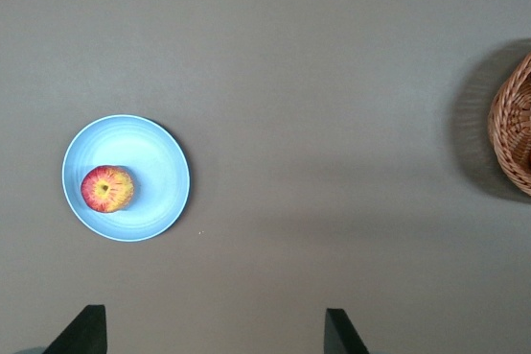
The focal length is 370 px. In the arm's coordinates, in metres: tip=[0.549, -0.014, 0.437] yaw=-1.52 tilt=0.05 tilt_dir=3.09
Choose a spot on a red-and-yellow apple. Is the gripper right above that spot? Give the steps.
Red-and-yellow apple: at (107, 187)
Spot straight below the gripper: (234, 191)
Offset right in the picture ≈ -0.183 m
Offset up in the picture ≈ 0.017 m
Picture right, in the arm's axes = (cos(yaw), sin(yaw)) = (cos(-1.52), sin(-1.52)) = (0.051, -0.999)
Picture up, in the arm's axes = (-sin(yaw), cos(yaw)) = (0.999, 0.051)
Move = offset right × picture right + offset up × picture up = -0.183 × (0.051, -0.999) + 0.017 × (0.999, 0.051) = (0.008, 0.184) m
New position = tip + move = (0.549, -0.014) + (0.008, 0.184) = (0.557, 0.170) m
Distance to move = √(0.008² + 0.184²) = 0.184 m
Lined up (within 0.02 m)? 0.184 ≥ 0.02, so no
